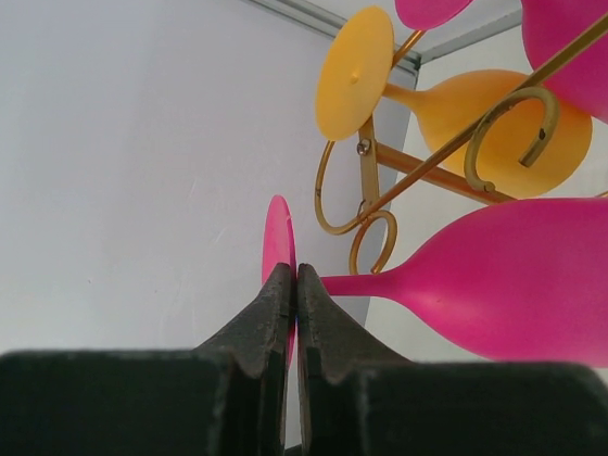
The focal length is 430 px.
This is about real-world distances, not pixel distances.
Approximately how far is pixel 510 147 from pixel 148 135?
52.8cm

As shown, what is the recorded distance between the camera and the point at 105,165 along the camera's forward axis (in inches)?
24.18

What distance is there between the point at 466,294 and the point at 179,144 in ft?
1.87

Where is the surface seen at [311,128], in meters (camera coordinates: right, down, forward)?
(0.012, -0.173, 0.740)

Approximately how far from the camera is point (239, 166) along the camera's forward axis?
0.69 meters

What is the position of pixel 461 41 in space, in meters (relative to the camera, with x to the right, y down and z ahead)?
(0.254, -0.300, 0.678)

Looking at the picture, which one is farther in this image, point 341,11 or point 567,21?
point 341,11

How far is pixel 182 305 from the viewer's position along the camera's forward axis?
2.225ft

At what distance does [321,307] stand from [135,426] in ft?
0.24

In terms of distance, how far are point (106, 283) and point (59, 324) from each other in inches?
3.34

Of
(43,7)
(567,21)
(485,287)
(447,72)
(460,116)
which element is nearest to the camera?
(485,287)

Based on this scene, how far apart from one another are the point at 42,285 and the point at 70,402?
26.29 inches

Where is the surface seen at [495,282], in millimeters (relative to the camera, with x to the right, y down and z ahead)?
(74, 21, 165)

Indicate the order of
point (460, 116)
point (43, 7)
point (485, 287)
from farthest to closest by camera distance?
point (43, 7), point (460, 116), point (485, 287)

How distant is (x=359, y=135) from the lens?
228 millimetres

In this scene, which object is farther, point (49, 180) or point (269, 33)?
point (269, 33)

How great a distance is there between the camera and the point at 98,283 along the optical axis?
0.62 m

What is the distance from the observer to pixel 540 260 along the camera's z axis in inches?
6.40

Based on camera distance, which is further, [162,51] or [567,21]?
[162,51]

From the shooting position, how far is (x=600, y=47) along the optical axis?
0.671 feet

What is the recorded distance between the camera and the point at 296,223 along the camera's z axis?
29.32 inches

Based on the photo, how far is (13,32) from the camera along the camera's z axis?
0.56 m

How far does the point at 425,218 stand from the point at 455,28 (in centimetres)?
30.7
